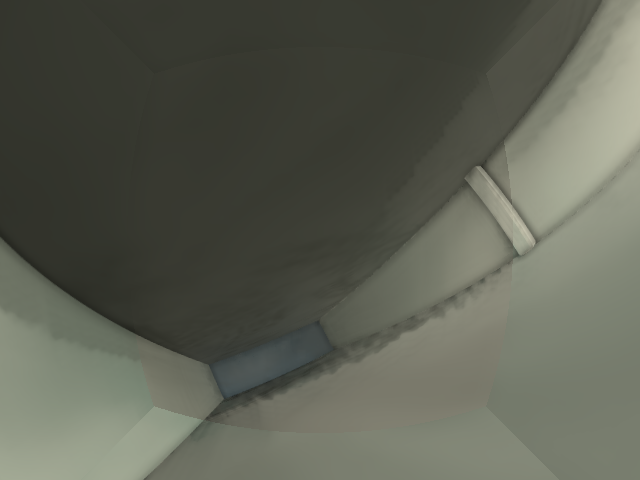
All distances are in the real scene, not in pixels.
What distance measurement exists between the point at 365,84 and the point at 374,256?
41.0 cm

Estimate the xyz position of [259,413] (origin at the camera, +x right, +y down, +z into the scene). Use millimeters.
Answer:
(-85, 243, 277)

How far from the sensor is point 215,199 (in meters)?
0.141

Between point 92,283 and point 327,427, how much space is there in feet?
0.676

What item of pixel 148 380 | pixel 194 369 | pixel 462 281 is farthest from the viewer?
pixel 194 369

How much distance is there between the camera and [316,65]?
0.095 meters

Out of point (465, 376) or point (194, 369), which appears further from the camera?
point (194, 369)

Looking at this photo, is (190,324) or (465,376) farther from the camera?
(190,324)

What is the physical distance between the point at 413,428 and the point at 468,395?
0.029m

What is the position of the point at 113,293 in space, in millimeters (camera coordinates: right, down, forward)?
(-180, 47, 157)

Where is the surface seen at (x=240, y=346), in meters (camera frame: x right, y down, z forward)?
(-0.271, 0.362, 0.753)

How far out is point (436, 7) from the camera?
3.08 inches

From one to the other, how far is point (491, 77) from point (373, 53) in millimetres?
143

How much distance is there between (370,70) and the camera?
109 millimetres

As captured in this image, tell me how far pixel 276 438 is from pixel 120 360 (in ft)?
0.587

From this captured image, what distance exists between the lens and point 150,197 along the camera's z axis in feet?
0.363

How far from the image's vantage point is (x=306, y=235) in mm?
252

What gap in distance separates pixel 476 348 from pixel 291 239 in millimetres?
188

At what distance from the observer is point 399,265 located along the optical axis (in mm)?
584

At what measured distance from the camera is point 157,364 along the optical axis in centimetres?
28.6

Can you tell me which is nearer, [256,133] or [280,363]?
[256,133]

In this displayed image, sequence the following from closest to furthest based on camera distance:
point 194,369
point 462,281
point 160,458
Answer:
1. point 160,458
2. point 462,281
3. point 194,369

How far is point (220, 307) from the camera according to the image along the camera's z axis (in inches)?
12.44
